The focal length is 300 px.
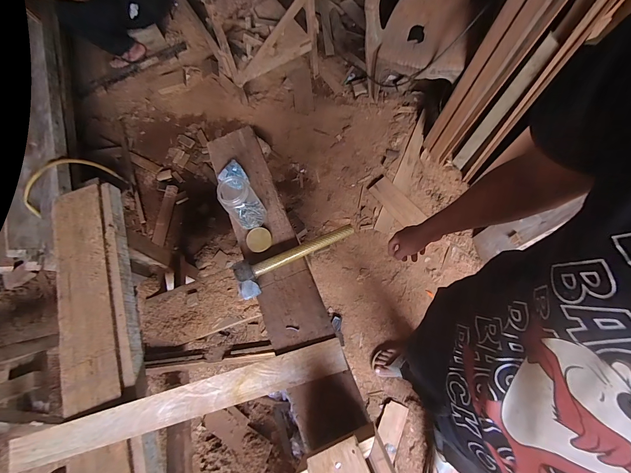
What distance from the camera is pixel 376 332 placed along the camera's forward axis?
1.338 m

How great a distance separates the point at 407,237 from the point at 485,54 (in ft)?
3.186

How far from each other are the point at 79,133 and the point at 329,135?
4.500ft

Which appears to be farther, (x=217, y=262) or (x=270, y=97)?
(x=270, y=97)

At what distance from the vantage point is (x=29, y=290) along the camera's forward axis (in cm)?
144.2

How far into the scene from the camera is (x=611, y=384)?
19.8cm

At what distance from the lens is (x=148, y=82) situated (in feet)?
5.863

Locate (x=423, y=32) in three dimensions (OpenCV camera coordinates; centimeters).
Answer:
(48.4, -91.2, 135.0)

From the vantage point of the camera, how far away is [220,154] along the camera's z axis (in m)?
0.842

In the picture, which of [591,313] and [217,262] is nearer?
[591,313]

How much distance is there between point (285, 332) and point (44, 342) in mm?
1034

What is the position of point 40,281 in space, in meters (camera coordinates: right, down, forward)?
(-1.323, 0.216, 1.450)

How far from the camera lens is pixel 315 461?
1.575ft

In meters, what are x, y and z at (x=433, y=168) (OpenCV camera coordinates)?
(0.614, -0.352, 1.566)

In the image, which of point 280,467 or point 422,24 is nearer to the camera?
point 280,467

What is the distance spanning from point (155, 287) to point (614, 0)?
64.58 inches

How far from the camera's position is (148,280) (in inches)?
41.11

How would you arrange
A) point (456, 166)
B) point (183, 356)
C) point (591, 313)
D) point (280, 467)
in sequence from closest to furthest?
point (591, 313), point (183, 356), point (280, 467), point (456, 166)

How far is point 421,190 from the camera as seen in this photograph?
1522 millimetres

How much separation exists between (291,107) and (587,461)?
5.815ft

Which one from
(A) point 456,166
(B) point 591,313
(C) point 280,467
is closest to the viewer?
(B) point 591,313

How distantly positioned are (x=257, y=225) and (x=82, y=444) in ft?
1.933

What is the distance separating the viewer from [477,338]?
35.2 centimetres
